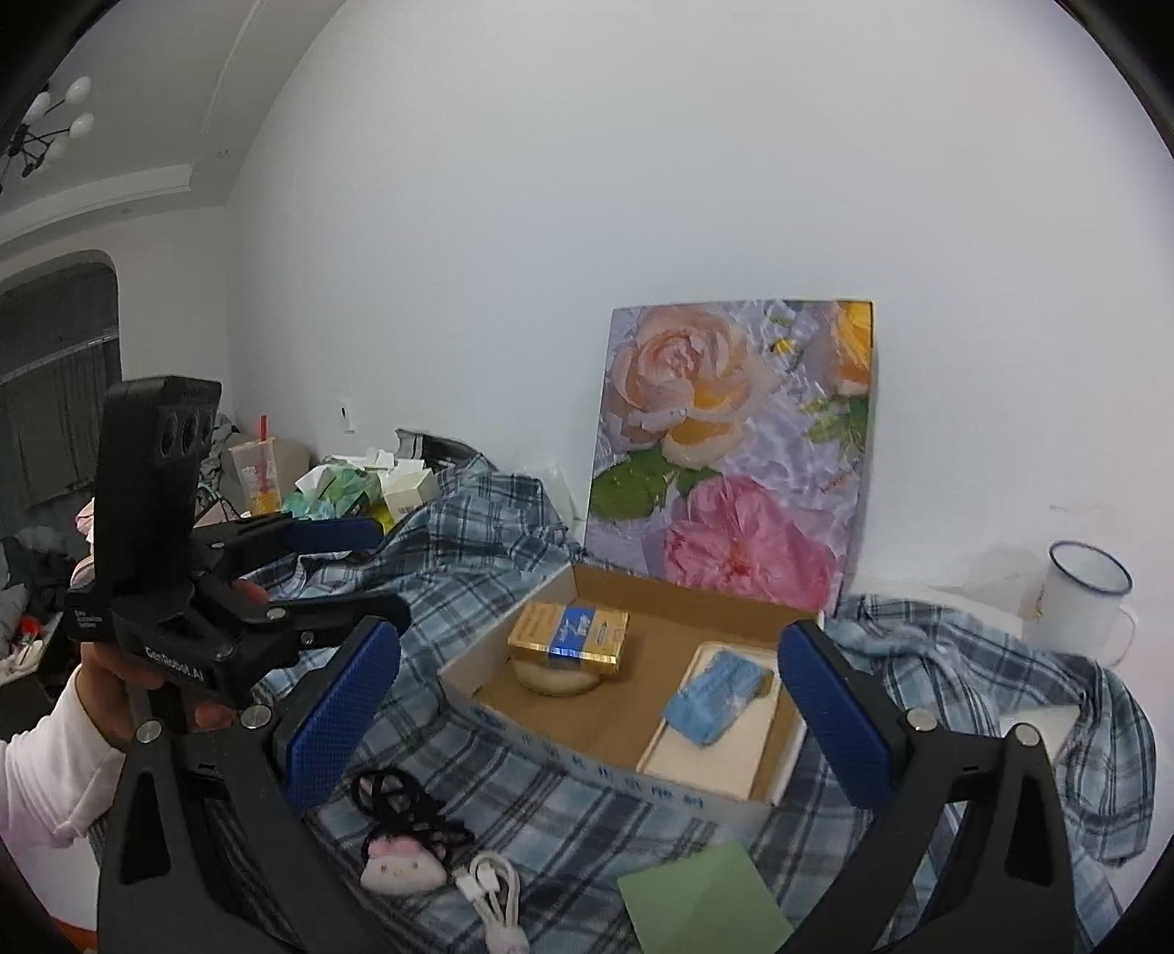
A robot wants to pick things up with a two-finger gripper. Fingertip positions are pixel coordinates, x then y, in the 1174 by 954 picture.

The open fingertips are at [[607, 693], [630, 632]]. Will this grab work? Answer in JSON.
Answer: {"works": true}

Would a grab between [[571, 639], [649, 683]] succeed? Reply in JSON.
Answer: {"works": false, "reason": "finger_hits_object"}

